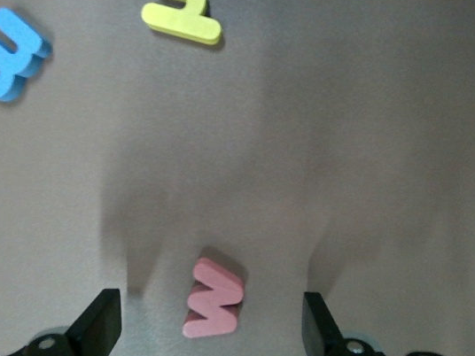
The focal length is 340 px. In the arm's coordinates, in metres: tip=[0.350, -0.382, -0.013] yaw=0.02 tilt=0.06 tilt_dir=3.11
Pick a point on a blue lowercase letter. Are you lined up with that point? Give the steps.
Blue lowercase letter: at (2, 53)
Spot straight below the gripper: (211, 311)
Error right in the picture ≈ -0.088 m
Error up in the picture ≈ 0.121 m
Picture right, in the arm's axes = (cos(yaw), sin(yaw)) = (cos(0.02), sin(0.02)) = (1.000, 0.020)
Picture up, in the arm's axes = (-sin(yaw), cos(yaw)) = (-0.020, 1.000)
Move = error right × picture right + error up × picture up = -0.088 × (1.000, 0.020) + 0.121 × (-0.020, 1.000) = (-0.090, 0.119) m
Target = tip + move = (0.350, -0.382) + (-0.090, 0.119) = (0.260, -0.263) m
Length of the move = √((-0.090)² + 0.119²) = 0.149 m
Lined up (within 0.02 m)? 0.149 ≥ 0.02, so no
